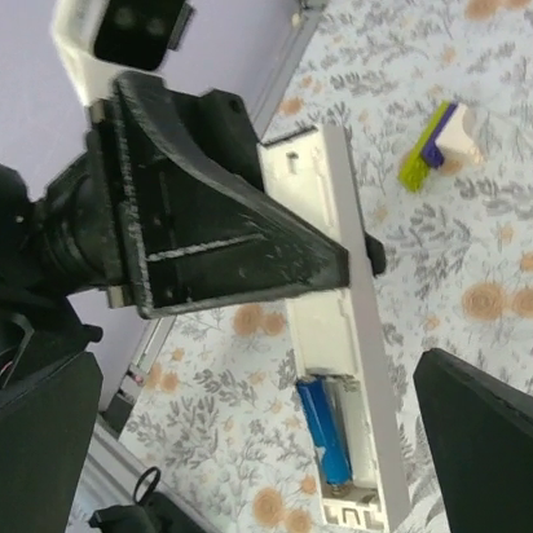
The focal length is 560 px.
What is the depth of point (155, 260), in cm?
22.4
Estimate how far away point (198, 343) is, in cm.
72.5
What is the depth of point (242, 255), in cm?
21.3
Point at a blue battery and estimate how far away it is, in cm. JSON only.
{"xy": [333, 458], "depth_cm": 20.8}
